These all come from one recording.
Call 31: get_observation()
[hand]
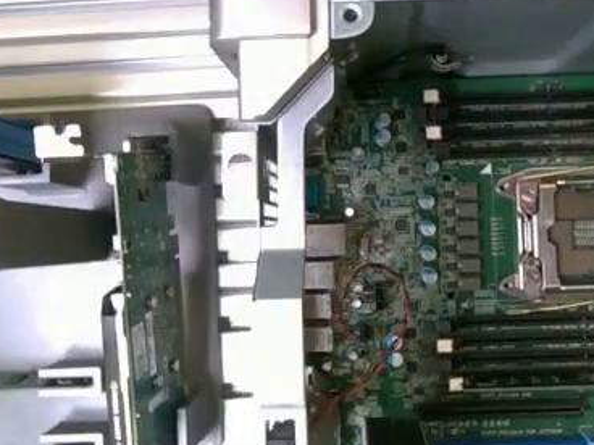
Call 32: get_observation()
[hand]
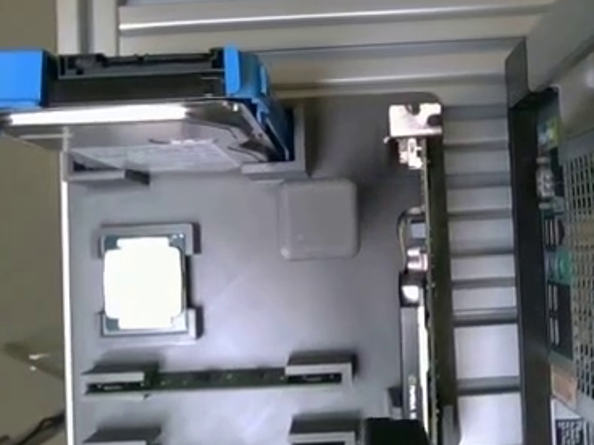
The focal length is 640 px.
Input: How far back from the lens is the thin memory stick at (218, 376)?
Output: 0.352 m
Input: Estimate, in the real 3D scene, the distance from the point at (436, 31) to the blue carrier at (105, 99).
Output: 0.218 m
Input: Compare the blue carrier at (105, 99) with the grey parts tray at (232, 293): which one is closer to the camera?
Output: the blue carrier
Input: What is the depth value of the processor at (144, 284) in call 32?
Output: 0.353 m
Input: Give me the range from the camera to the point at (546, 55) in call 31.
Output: 0.318 m
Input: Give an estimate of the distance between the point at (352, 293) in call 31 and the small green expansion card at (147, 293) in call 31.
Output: 0.111 m
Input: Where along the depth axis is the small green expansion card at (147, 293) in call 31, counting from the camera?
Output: 0.320 m
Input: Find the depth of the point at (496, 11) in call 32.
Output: 0.363 m
